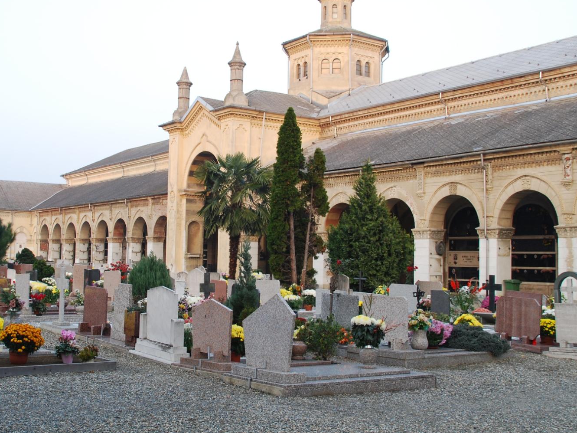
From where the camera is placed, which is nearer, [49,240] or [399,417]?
[399,417]

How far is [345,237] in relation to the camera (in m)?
22.0

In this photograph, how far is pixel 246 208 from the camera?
27564mm

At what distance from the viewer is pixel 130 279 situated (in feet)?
61.0

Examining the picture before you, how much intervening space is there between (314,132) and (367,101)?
3062 millimetres

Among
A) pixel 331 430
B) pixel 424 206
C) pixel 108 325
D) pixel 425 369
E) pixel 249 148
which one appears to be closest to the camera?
pixel 331 430

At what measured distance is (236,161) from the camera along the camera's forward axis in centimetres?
2750

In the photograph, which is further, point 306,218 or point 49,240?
point 49,240

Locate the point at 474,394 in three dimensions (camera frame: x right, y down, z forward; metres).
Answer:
(2.54, 2.43, 9.66)

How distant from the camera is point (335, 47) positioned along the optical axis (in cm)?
3822

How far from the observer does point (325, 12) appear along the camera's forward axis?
3873 cm

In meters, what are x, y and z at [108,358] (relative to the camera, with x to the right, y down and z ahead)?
(-3.12, 2.46, 11.89)

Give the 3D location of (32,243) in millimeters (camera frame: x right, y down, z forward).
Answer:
(-21433, 2277, 56941)

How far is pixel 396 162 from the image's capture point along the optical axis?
2557 centimetres

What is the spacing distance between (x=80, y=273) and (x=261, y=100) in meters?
14.4

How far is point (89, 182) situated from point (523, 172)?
41.0 metres

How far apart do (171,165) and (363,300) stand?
23705mm

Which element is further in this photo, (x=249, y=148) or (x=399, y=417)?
(x=249, y=148)

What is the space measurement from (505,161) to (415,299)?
743 centimetres

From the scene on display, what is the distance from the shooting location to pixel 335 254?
22.3 meters

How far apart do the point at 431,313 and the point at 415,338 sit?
4354mm

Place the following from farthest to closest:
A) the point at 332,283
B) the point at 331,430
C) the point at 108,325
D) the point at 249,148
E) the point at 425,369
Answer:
1. the point at 249,148
2. the point at 332,283
3. the point at 108,325
4. the point at 425,369
5. the point at 331,430

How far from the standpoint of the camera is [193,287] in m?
21.7
